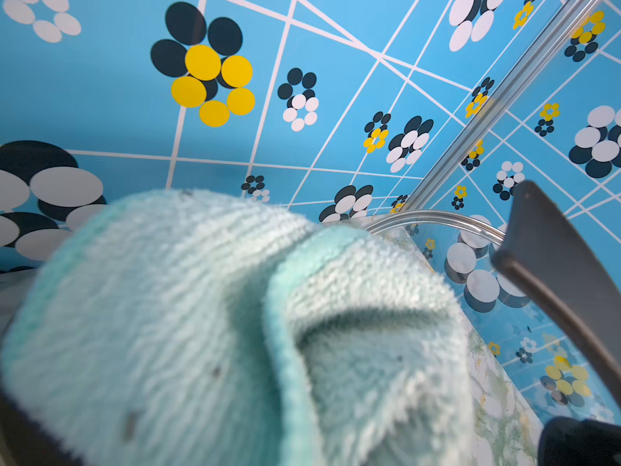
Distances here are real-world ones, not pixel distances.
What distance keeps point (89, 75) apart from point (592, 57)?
725mm

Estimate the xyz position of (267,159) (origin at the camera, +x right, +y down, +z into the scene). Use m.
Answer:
(-0.063, -0.106, 0.397)

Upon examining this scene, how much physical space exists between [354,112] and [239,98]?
178mm

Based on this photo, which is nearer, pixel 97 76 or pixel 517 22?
pixel 97 76

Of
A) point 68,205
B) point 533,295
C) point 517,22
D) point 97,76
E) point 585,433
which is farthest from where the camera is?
point 517,22

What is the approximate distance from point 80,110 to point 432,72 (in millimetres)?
456

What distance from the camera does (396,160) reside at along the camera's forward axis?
54.8cm

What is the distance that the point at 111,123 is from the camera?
281 millimetres

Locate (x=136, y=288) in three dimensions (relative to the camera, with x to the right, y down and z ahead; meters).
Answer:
(-0.035, 0.010, 0.057)

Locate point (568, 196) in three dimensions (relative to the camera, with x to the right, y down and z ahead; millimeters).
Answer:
(499, -65, 451)

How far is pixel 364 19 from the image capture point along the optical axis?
11.53 inches

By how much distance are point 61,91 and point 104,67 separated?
4.2 cm

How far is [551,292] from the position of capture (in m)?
0.056

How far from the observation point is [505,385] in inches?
21.25

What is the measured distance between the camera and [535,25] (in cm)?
40.4

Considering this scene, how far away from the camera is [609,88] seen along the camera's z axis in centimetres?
38.4

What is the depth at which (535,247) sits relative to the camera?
0.199 ft

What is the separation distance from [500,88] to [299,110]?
44.7 centimetres

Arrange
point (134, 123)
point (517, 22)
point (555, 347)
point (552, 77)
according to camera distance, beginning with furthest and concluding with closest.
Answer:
point (555, 347)
point (552, 77)
point (517, 22)
point (134, 123)

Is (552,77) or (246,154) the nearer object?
(246,154)

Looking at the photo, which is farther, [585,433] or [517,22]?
[517,22]

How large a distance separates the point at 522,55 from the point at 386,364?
65.5 centimetres

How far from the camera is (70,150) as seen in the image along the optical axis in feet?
0.943
